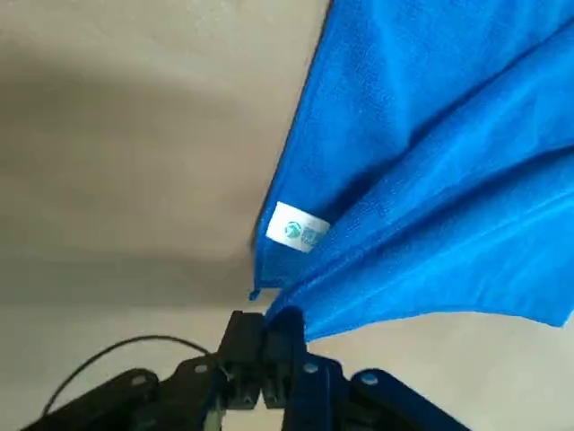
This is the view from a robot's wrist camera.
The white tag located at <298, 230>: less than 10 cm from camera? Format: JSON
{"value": false}
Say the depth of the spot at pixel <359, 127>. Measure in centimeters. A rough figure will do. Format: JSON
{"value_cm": 19}
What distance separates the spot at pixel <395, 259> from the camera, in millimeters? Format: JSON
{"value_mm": 216}
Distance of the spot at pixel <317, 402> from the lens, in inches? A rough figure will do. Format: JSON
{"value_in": 3}
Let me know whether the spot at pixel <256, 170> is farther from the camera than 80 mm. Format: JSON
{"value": true}
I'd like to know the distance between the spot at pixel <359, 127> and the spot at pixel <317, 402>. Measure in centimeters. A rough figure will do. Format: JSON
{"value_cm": 14}
